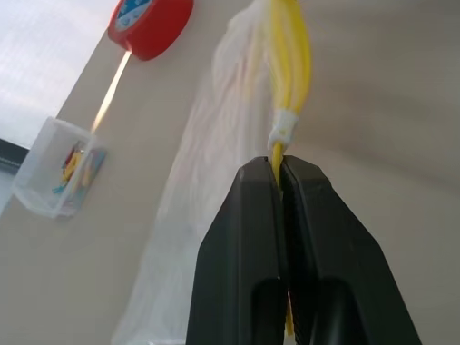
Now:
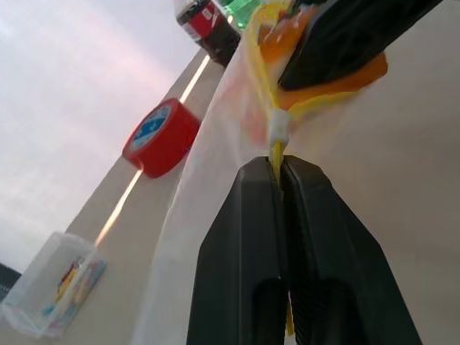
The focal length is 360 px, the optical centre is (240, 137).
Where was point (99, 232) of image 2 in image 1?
[94, 118]
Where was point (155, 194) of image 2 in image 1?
[149, 79]
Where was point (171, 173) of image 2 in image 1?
[165, 56]
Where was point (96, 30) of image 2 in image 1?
out of view
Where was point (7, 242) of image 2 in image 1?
[2, 119]
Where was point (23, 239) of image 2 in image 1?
[17, 115]
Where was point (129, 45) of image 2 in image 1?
out of view
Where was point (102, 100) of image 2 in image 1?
out of view
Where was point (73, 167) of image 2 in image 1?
[55, 40]
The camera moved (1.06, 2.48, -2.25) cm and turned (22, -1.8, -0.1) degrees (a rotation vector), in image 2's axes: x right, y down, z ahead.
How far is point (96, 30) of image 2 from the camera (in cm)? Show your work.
Same point in image 1: out of view, so can't triangulate
Depth by eye ≈ 80.3 cm
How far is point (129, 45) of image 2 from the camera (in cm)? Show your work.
Same point in image 1: out of view, so can't triangulate
Depth by eye ≈ 85.6 cm
